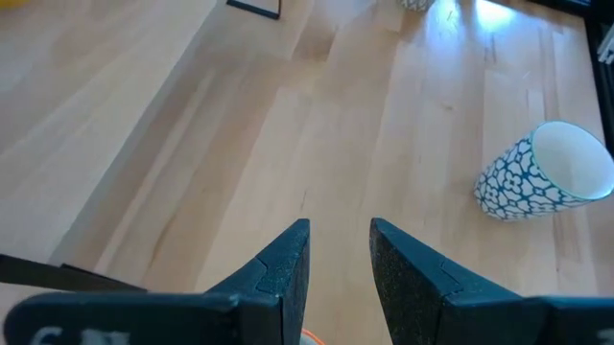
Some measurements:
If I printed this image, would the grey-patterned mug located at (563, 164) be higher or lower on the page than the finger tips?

The grey-patterned mug located at (563, 164) is higher in the image.

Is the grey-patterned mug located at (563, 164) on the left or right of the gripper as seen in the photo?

Going by the photo, right.

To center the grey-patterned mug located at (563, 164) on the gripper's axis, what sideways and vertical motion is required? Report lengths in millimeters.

It's 252 millimeters to the right and 42 millimeters down.

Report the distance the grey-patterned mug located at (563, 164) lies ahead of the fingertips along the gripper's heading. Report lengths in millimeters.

207 millimeters along the approach axis.

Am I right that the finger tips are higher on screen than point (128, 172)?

No.

